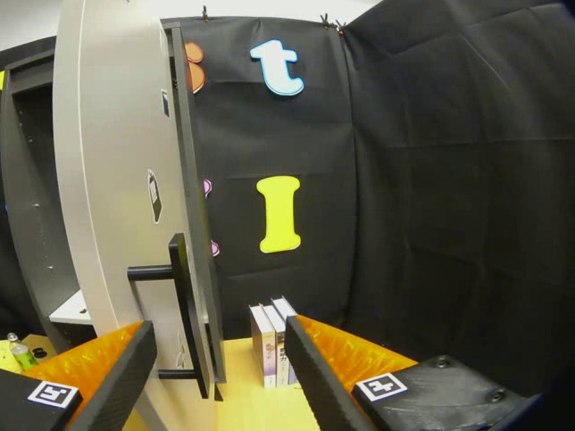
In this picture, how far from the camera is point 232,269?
103.2 cm

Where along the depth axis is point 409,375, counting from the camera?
8.0 cm

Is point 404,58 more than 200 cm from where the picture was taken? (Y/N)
N

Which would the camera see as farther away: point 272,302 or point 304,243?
Point 304,243

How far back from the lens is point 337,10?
107.6 cm

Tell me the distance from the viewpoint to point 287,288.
112.3 cm

